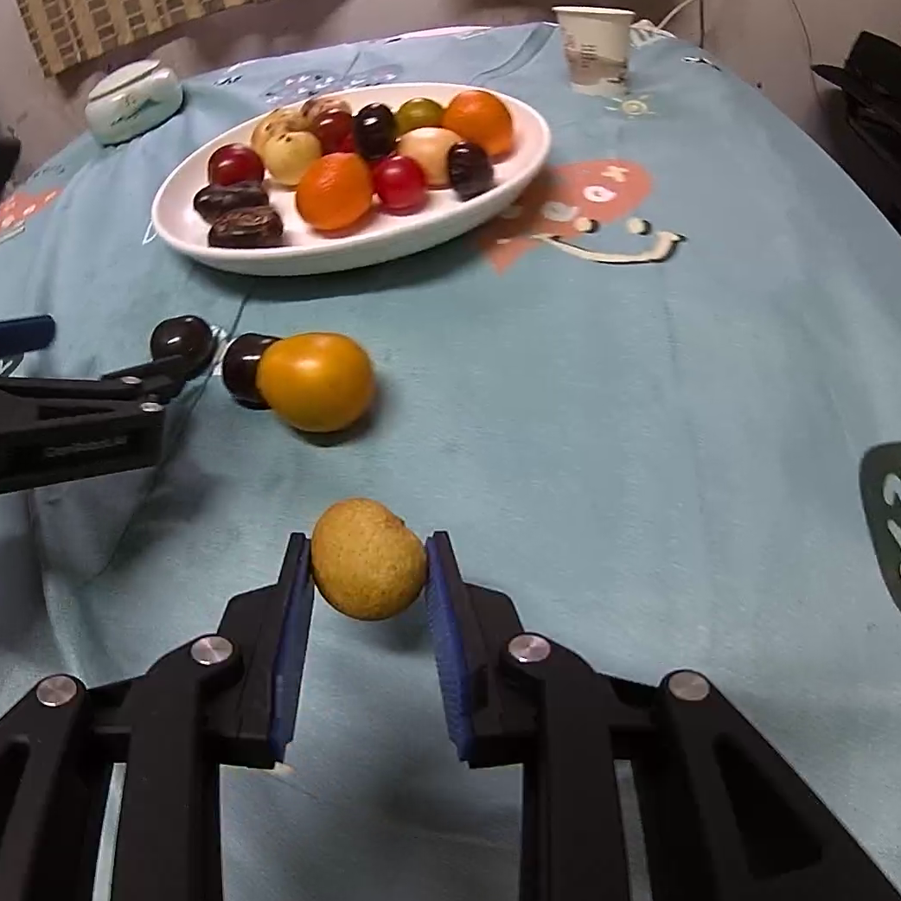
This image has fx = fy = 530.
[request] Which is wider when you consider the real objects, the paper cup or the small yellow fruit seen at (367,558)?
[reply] The paper cup
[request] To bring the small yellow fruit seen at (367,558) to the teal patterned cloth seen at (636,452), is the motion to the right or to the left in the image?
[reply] Right
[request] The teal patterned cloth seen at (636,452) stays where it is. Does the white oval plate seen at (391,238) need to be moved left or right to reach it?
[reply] Right
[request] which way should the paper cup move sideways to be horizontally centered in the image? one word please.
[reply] Left
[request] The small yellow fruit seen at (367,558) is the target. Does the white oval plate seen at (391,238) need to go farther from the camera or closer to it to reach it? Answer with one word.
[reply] Closer
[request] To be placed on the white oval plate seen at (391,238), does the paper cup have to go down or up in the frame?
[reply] Down
